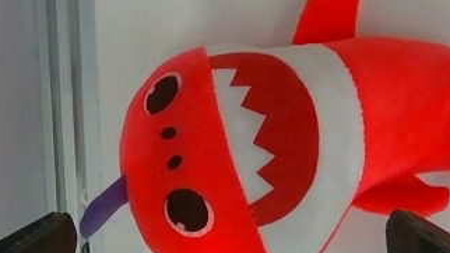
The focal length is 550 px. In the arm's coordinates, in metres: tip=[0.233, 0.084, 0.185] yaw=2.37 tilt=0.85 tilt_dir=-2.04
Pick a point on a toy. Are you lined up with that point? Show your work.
Toy: at (250, 147)
Where the gripper would land if it went straight down: (295, 188)
Offset right in the picture ≈ -0.017 m
Offset up in the picture ≈ 0.017 m
Picture right, in the arm's axes = (cos(yaw), sin(yaw)) = (cos(2.37), sin(2.37)) = (-0.717, 0.697)
Picture up, in the arm's axes = (-sin(yaw), cos(yaw)) = (-0.697, -0.717)
Move = offset right × picture right + offset up × picture up = -0.017 × (-0.717, 0.697) + 0.017 × (-0.697, -0.717) = (0.000, -0.024) m
New position = tip + move = (0.233, 0.084) + (0.000, -0.024) = (0.233, 0.060) m
Distance to move = √(0.000² + (-0.024)²) = 0.024 m
Lined up (within 0.02 m)? 0.024 ≥ 0.02, so no
